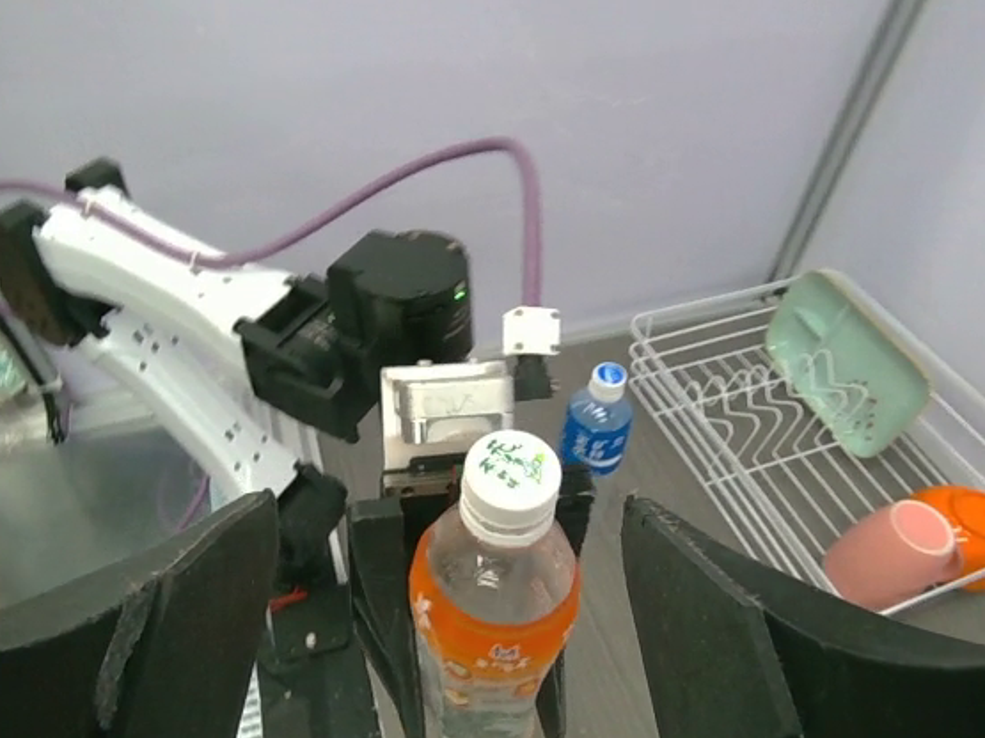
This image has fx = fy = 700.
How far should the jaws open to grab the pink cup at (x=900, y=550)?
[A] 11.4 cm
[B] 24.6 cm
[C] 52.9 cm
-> A
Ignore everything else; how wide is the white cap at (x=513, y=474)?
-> 2.8 cm
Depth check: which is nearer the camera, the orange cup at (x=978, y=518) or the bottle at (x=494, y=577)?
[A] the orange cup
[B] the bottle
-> B
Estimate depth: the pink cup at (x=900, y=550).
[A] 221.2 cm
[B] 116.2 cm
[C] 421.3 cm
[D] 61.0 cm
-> D
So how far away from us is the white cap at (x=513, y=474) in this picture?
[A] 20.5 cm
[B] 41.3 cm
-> A
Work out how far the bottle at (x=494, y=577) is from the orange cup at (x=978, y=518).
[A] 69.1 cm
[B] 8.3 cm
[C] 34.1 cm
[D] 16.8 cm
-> A
